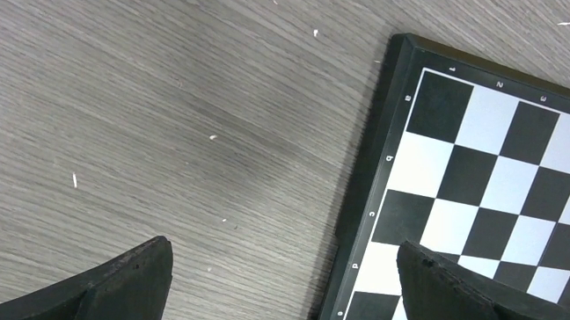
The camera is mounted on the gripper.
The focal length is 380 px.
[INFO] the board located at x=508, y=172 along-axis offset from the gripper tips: 7 cm.
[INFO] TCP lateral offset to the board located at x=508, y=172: Right 13 cm.
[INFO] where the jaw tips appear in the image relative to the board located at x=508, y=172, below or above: Below.
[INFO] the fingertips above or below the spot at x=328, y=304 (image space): Above.
